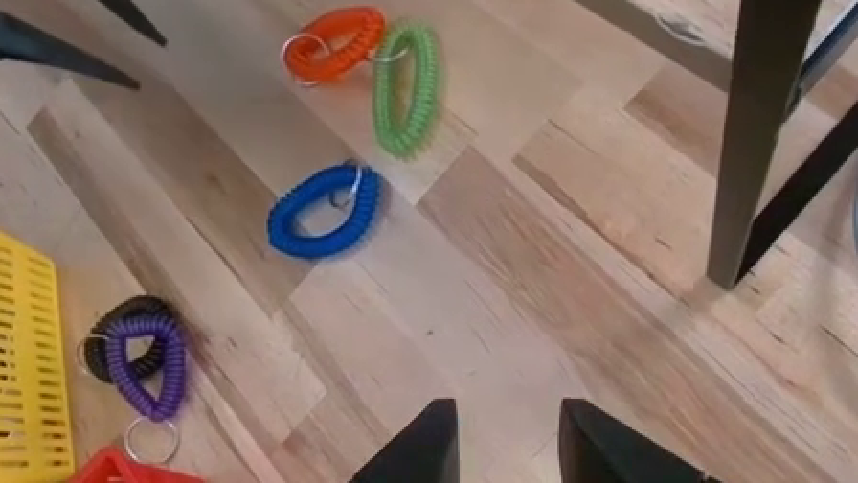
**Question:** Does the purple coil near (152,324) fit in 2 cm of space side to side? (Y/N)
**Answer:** N

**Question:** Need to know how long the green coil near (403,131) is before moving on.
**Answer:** ~6.7 cm

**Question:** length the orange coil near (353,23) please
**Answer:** ~5.3 cm

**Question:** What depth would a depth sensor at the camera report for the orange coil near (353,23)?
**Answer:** ~30.7 cm

